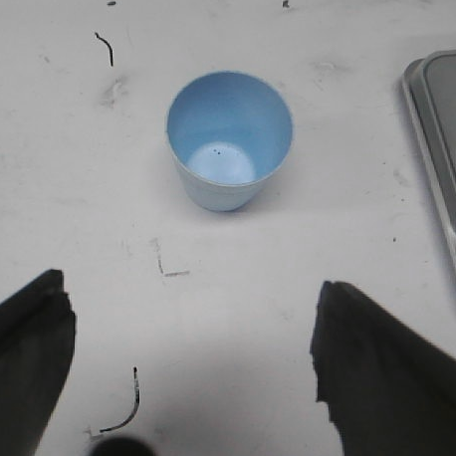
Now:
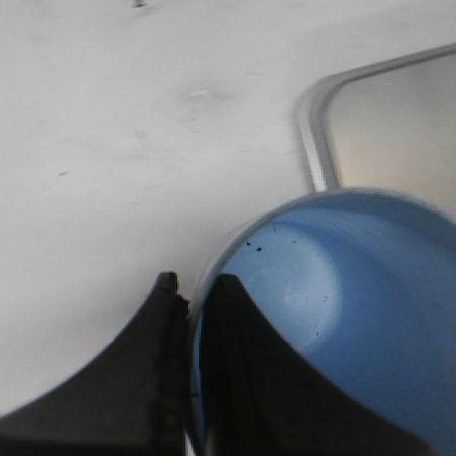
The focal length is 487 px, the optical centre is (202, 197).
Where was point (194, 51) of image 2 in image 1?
[325, 38]
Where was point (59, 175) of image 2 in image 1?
hidden
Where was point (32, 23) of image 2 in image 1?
[216, 5]
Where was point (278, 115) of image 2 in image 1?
[382, 87]
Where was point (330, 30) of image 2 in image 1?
[424, 39]
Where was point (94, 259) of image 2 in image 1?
[236, 160]
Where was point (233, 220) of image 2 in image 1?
[342, 152]
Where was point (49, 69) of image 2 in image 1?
[223, 34]
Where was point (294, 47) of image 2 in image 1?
[397, 45]
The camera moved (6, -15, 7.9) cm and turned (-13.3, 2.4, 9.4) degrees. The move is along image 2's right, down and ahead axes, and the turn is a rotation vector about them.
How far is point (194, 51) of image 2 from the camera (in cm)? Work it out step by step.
In image 1: (325, 38)
Lens distortion: small
Without the rotation = (325, 38) rotated by (13.3, -2.4, -9.4) degrees = (276, -117)
Disparity in y = -117 - 51 = -168 px
Pixels from centre = -117 - 197 = -314 px
Depth = (focal length · move down - pixels from centre · move ahead) / disparity = (487 · (-15) - (-314) · 7.9) / (-168) = (-7305 - (-2480.6)) / (-168) = -4824.4 / (-168) = 28.7 cm
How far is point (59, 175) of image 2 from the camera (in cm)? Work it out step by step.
In image 1: hidden, so can't triangulate
Estimated depth ≈ 28.0 cm
